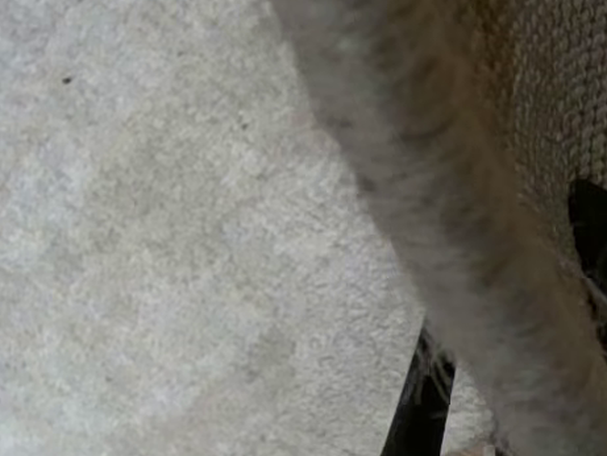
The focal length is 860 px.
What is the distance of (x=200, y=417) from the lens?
437 millimetres

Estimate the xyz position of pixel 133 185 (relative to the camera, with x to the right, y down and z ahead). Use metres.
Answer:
(-0.061, -0.015, 0.338)

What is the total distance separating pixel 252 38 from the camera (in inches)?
11.24

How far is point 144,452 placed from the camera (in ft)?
1.534

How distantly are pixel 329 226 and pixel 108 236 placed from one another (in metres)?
0.088

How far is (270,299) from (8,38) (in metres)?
0.139

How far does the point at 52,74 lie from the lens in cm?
30.8

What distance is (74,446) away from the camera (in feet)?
1.549

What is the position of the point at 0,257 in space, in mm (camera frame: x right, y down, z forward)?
(-119, 13, 376)

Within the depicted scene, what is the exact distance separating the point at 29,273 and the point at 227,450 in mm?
140

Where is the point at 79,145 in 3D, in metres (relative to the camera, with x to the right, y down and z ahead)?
(-0.077, -0.029, 0.328)

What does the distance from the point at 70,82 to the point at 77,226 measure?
6.9 centimetres

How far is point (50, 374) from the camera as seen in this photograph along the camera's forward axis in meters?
0.431

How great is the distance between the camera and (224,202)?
33.5cm

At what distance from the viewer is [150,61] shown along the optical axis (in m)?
0.298

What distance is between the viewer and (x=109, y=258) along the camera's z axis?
0.368 m
